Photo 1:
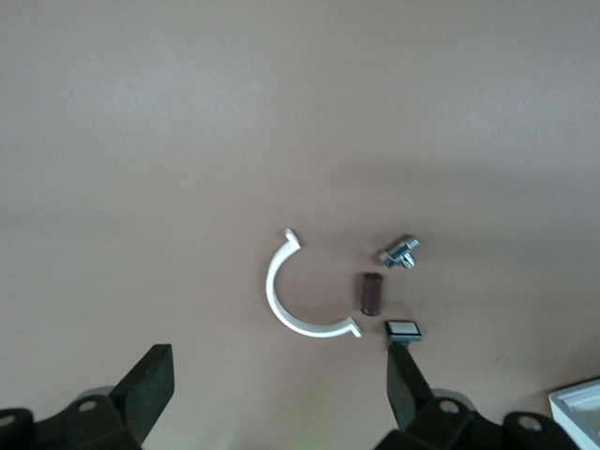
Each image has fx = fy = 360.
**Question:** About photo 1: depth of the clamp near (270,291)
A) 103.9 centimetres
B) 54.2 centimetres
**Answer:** B) 54.2 centimetres

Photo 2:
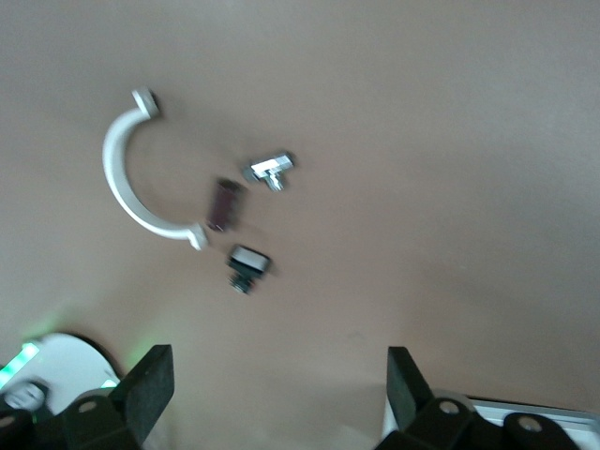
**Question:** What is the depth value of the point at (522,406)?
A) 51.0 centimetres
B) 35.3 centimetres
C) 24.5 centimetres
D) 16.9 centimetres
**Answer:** A) 51.0 centimetres

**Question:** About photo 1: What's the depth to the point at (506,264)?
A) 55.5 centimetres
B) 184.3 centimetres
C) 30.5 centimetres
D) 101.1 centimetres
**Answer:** A) 55.5 centimetres

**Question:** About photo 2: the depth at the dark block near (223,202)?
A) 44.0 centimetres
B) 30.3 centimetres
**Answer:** A) 44.0 centimetres

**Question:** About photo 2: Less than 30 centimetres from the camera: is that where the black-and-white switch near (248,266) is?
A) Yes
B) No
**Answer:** B) No

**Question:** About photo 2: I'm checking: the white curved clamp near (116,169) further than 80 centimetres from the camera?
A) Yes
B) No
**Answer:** B) No

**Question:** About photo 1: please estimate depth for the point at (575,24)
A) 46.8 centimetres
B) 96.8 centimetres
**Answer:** A) 46.8 centimetres

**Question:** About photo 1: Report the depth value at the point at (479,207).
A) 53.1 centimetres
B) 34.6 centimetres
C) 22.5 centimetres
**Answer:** A) 53.1 centimetres

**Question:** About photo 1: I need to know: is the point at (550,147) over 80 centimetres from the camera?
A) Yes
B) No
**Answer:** B) No

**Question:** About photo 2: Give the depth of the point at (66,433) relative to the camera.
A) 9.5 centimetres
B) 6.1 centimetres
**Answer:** A) 9.5 centimetres

